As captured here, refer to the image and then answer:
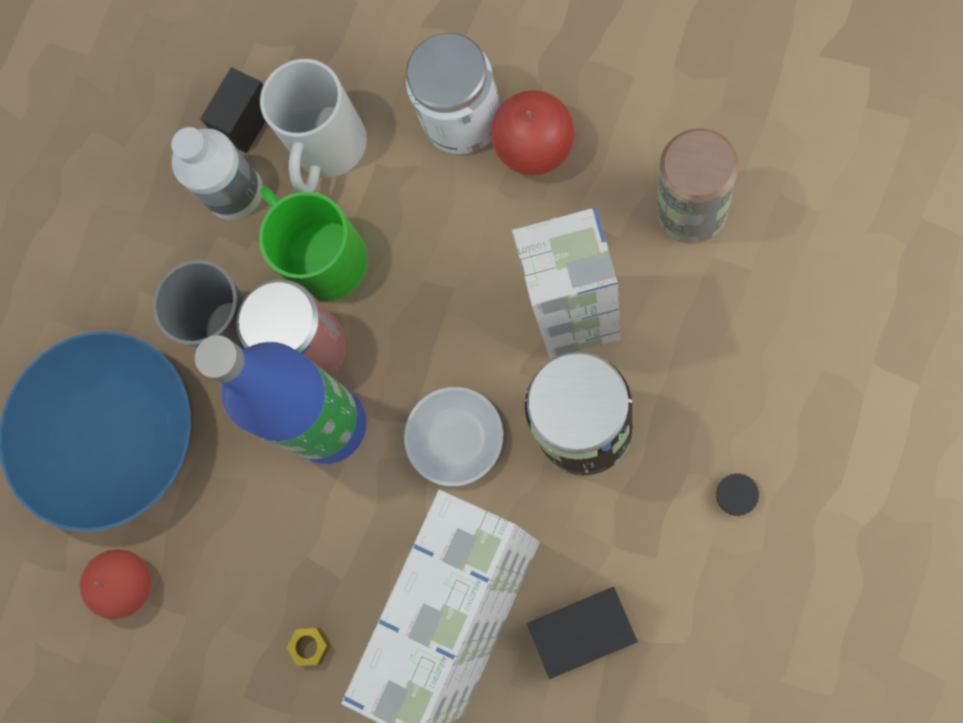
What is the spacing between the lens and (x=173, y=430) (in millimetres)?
1096

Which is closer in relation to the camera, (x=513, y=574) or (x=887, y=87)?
(x=513, y=574)

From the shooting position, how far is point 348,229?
1047 mm

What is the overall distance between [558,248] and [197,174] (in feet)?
1.21

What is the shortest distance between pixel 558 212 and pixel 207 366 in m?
0.43

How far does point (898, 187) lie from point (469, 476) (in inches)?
18.96

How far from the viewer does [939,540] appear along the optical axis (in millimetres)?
996

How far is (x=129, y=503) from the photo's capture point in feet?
3.54

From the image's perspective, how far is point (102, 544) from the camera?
1.09 m

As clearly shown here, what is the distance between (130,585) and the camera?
40.57 inches

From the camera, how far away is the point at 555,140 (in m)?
1.05

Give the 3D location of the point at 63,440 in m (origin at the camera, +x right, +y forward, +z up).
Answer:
(-0.408, 1.115, -0.077)

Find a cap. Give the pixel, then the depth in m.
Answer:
[737,494], 1.015 m

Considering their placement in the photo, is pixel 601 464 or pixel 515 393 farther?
pixel 515 393

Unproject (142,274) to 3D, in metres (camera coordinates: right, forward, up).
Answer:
(-0.341, 1.148, 0.087)

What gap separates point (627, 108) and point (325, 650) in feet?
1.93

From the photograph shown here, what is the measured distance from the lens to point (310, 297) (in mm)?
1005
